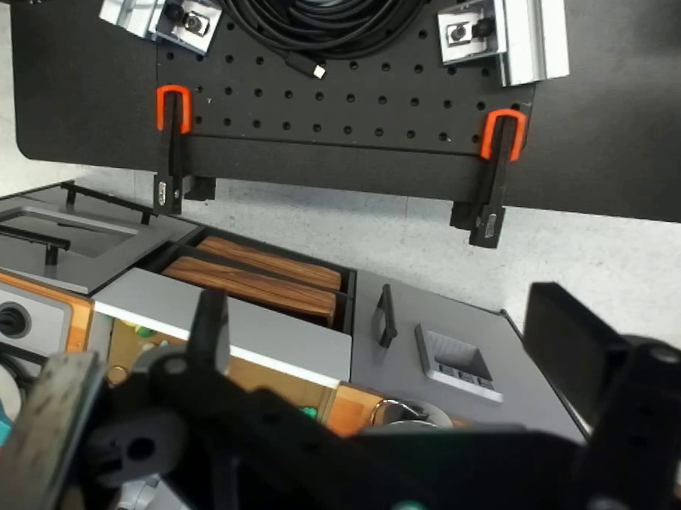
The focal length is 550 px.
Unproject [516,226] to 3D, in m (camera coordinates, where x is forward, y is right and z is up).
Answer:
(1.197, 0.367, 0.061)

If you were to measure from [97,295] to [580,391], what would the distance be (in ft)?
2.376

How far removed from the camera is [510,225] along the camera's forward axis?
1198 millimetres

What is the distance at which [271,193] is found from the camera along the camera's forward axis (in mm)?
1215

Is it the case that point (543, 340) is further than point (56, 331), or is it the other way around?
point (56, 331)

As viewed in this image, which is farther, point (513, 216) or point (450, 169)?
point (513, 216)

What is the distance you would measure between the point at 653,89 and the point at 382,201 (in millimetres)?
765

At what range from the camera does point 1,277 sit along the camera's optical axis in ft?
2.342

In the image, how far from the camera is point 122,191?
1.244m

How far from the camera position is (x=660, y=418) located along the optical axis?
0.322 feet

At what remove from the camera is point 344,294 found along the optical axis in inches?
41.04

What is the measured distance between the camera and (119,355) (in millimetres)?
822

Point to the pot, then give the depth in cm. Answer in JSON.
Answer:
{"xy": [432, 412], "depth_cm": 64.5}

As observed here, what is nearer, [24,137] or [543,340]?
[543,340]

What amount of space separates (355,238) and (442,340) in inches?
14.64

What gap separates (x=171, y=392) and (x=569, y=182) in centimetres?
43.9

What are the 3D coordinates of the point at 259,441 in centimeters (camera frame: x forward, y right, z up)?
(9.1, -1.4, -3.1)

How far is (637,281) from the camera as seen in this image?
1.208 metres
